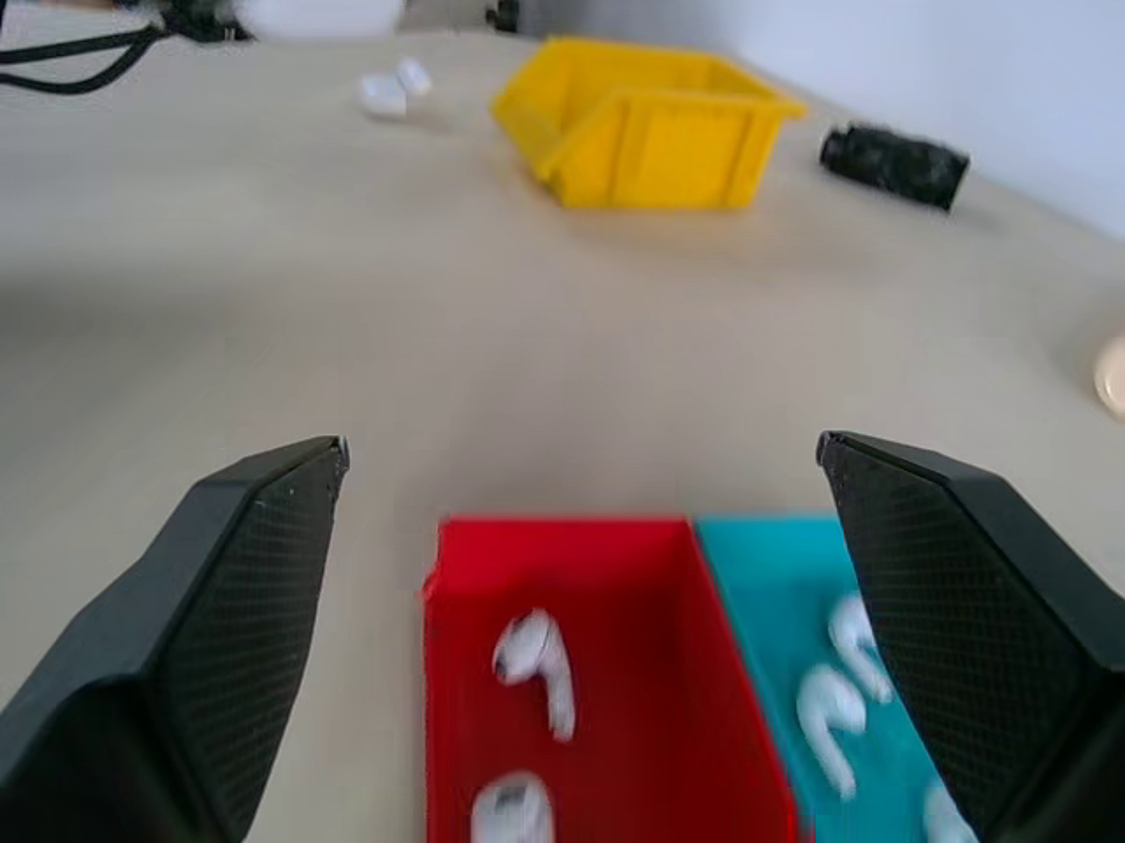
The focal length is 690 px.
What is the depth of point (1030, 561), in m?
0.064
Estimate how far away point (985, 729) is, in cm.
6.7
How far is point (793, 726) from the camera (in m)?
0.188
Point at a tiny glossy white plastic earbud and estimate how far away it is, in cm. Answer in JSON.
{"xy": [514, 806], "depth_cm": 16.1}
